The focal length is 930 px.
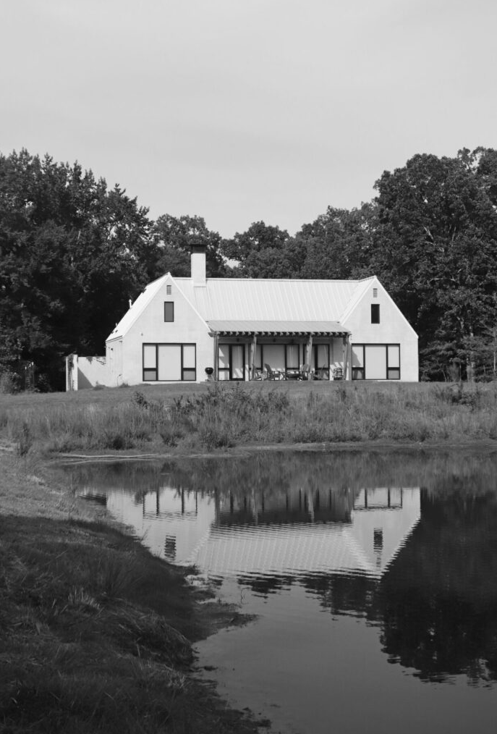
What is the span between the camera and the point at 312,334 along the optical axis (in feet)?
168

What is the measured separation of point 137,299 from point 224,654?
49830mm

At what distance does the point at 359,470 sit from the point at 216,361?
28.5m

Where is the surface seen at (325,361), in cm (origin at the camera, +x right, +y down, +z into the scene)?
(441, -31, 5324)

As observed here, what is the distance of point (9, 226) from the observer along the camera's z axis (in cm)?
5406

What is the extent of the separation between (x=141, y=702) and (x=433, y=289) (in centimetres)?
5464

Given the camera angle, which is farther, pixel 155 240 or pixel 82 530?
pixel 155 240

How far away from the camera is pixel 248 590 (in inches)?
439

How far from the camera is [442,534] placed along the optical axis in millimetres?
14629

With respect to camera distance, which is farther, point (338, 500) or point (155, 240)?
point (155, 240)

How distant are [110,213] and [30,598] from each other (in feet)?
198

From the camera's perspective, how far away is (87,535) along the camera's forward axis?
11.8 metres

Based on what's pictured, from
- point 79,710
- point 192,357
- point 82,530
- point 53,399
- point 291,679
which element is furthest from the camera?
point 192,357

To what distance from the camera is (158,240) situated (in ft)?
242

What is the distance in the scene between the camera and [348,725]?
6.82 metres

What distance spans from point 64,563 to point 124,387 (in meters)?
38.0

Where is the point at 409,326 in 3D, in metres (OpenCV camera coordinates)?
(9.31, -2.33, 53.63)

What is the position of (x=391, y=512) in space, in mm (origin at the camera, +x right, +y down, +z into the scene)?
(2645, 2691, 17091)

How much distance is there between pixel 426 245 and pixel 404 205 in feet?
9.20

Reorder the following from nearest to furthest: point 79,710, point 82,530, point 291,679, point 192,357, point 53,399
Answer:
point 79,710 → point 291,679 → point 82,530 → point 53,399 → point 192,357

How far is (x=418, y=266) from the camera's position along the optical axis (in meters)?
58.1

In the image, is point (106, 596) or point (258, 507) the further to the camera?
point (258, 507)

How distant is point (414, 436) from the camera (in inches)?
1184
